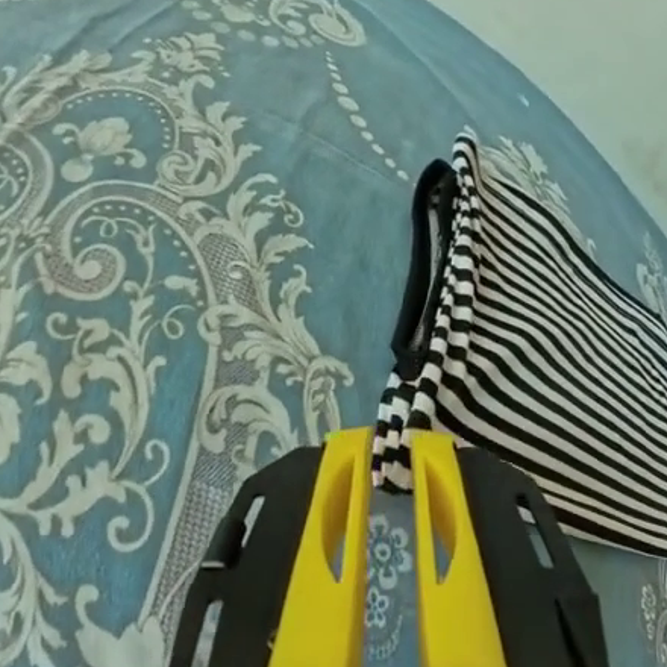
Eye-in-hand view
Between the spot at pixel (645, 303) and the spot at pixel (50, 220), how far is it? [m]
0.732
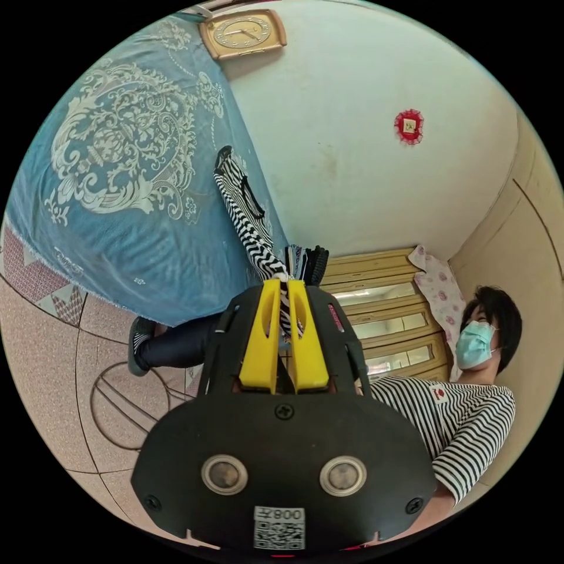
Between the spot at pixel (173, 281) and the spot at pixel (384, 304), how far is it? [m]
1.918
